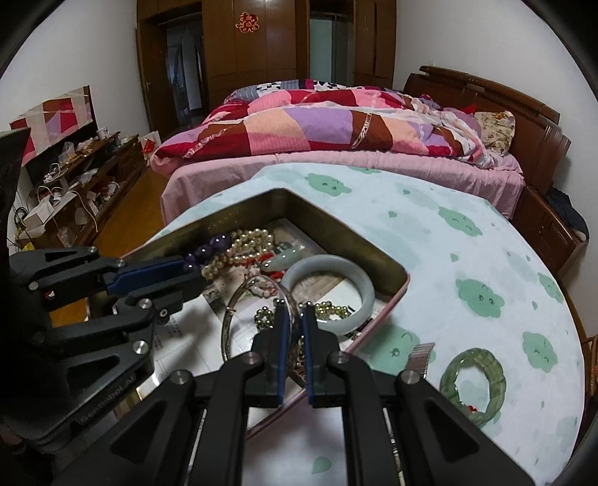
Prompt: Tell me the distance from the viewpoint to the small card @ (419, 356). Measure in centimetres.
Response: I'd say 13.4 cm.

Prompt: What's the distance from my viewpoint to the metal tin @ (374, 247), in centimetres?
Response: About 16.1 cm.

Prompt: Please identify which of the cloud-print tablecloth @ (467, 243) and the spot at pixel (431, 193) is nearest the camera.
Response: The cloud-print tablecloth @ (467, 243), by the look of it.

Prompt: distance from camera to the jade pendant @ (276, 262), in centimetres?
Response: Its depth is about 19.3 cm.

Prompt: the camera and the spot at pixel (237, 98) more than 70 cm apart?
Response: Yes

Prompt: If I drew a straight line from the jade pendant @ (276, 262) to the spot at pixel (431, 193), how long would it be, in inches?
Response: roughly 10.2 in

